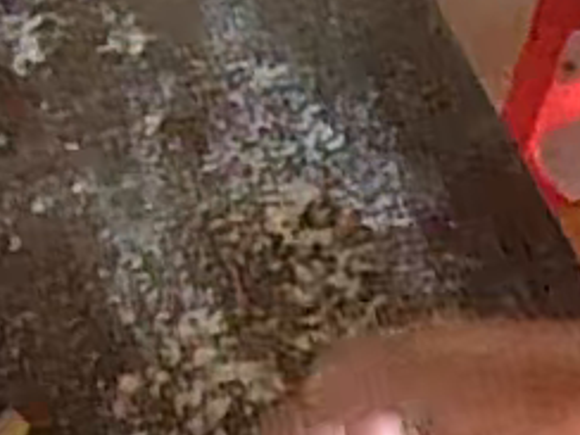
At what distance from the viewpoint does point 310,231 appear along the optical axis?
673mm

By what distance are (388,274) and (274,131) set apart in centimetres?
11.2

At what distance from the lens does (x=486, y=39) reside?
213.9 centimetres

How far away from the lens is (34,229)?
2.228 feet

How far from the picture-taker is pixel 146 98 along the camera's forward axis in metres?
0.73

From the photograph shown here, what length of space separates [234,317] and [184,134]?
0.408 feet

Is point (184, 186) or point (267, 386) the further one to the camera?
point (184, 186)

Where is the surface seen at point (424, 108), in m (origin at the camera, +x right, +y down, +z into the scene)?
(0.073, -0.060, 0.731)

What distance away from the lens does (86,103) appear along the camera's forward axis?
2.418 feet

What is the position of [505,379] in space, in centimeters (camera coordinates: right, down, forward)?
(6.6, 5.0, 41.3)

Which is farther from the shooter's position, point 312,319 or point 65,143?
point 65,143

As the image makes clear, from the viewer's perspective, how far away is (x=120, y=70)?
753 millimetres

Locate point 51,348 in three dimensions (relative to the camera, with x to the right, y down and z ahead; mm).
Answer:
(-113, 62, 631)

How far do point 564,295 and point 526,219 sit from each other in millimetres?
50

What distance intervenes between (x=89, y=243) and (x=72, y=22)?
0.17 m

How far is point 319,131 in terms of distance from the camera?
0.71 m

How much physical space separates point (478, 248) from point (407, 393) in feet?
0.81

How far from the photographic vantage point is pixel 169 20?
0.77m

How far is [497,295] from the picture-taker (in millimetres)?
649

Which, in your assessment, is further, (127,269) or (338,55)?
(338,55)

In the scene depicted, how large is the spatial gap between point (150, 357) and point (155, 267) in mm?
52
